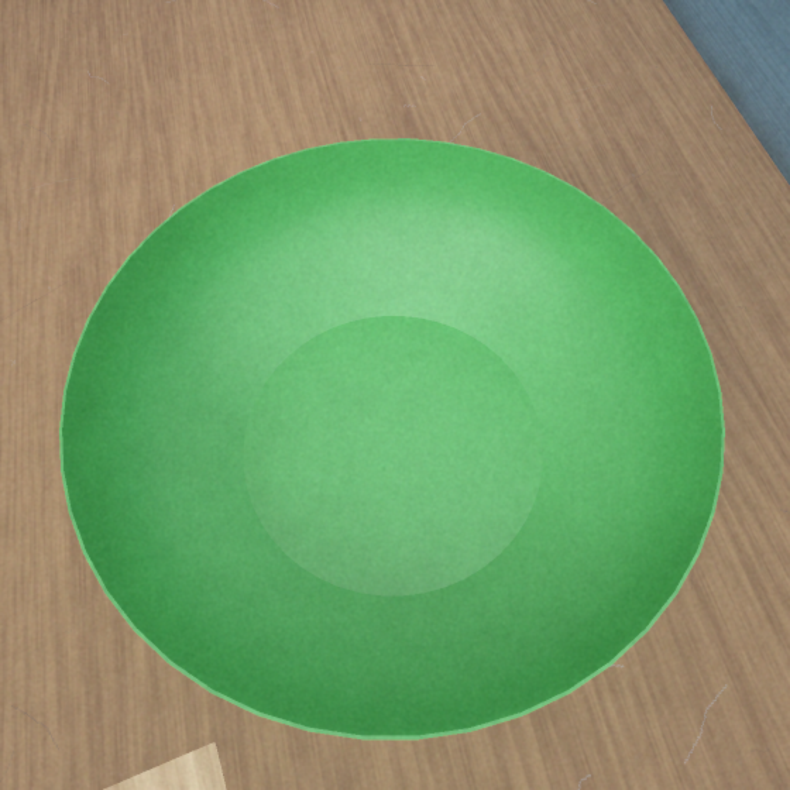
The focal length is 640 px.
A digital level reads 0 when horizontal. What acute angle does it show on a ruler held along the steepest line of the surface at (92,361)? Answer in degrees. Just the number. 84
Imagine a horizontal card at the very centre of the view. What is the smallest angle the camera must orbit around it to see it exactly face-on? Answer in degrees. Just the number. 26
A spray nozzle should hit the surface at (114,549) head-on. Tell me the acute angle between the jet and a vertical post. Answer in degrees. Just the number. 74
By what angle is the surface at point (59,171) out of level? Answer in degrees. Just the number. 0
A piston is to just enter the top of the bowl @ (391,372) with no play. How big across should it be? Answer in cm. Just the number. 24.8
